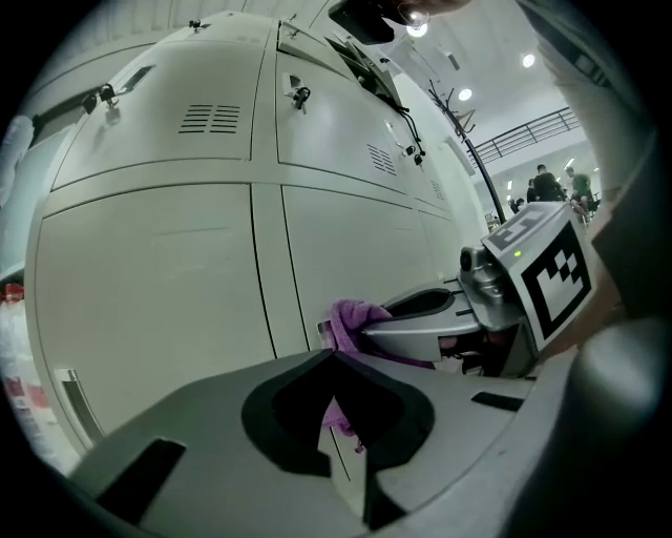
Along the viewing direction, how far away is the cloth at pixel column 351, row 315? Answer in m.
0.137
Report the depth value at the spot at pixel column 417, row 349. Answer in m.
0.103
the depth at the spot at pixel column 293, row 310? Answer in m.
0.140
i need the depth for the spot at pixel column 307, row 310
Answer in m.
0.147
